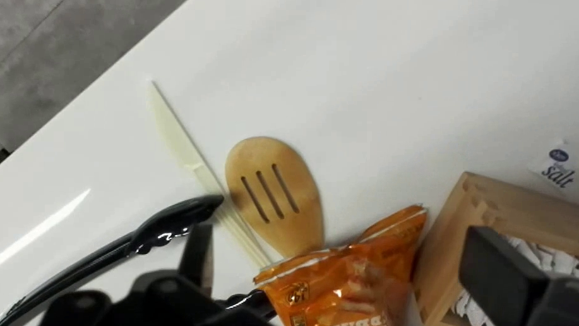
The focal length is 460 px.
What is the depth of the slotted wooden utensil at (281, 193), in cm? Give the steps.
Actual size ≈ 6.0 cm
Edges: (235, 206), (315, 185)
Size in pixels = sqrt((315 - 235)^2 + (206 - 185)^2) = 83 px
Distance = focal length * actual size / size in pixels = 460 * 6.0 / 83 = 33.3 cm
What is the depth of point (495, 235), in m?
0.145
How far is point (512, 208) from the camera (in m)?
0.277
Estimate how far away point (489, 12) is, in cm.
26.1
